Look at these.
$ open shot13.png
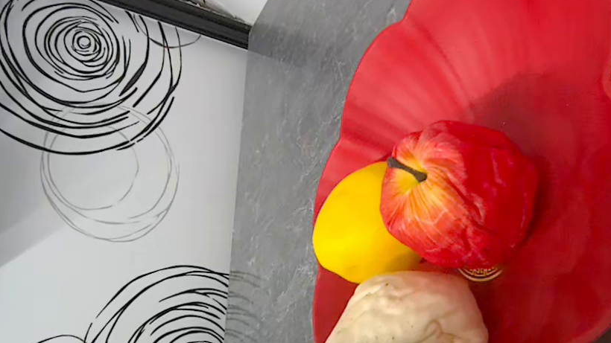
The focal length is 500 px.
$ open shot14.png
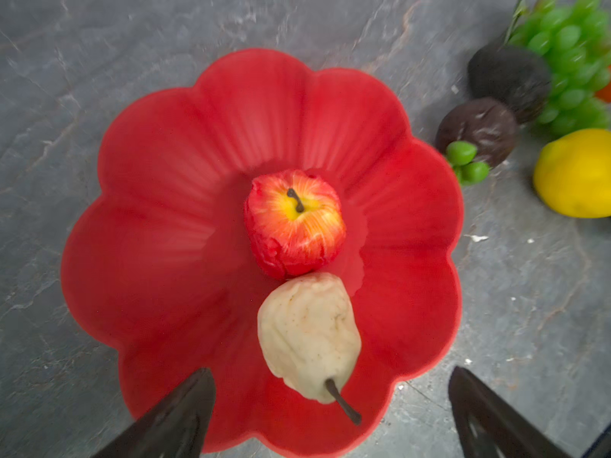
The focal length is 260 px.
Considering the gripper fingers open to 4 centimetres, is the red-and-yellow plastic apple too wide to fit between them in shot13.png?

Yes

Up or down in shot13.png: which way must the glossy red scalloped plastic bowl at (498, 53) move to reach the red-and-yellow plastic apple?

Down

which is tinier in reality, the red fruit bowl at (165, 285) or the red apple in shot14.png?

The red apple

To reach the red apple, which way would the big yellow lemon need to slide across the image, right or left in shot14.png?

Left

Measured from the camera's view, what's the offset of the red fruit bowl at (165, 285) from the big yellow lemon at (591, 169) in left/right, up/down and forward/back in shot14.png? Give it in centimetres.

Left: 33.3 centimetres, then down: 8.4 centimetres, then back: 3.8 centimetres

